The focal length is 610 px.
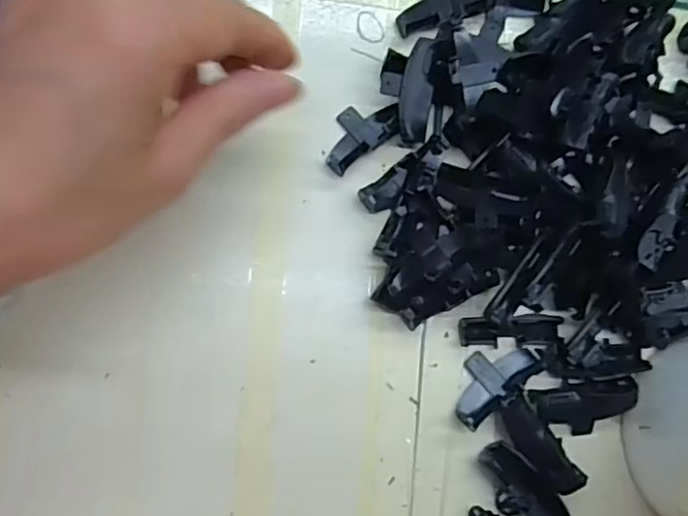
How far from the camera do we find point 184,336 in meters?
0.24

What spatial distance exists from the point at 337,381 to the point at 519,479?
0.08m

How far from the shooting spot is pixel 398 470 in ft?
0.80

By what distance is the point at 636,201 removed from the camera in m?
0.26

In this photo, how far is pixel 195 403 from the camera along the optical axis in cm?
23.7

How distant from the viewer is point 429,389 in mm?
250

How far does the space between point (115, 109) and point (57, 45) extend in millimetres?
20

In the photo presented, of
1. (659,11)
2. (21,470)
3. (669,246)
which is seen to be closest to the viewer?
(21,470)

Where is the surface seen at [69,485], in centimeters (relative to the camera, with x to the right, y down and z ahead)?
(-10.3, 8.6, 22.6)

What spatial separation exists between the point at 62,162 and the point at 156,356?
110 mm

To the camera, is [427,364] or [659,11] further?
[659,11]

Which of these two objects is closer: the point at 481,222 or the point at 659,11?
the point at 481,222

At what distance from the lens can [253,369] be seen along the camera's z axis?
0.24 metres

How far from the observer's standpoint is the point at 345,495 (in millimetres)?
239

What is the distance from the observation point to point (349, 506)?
0.781ft

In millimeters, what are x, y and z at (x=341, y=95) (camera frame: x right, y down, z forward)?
(-1, -70, 263)

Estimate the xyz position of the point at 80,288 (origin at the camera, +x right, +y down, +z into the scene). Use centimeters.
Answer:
(-10.3, 1.2, 23.4)

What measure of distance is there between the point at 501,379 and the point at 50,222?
0.591ft

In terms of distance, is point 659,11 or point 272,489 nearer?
point 272,489

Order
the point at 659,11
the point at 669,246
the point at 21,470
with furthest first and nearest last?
the point at 659,11 → the point at 669,246 → the point at 21,470

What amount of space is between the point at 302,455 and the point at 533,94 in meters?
0.17

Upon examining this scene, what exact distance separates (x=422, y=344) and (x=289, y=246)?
68 millimetres

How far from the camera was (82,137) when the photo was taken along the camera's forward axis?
0.15 meters
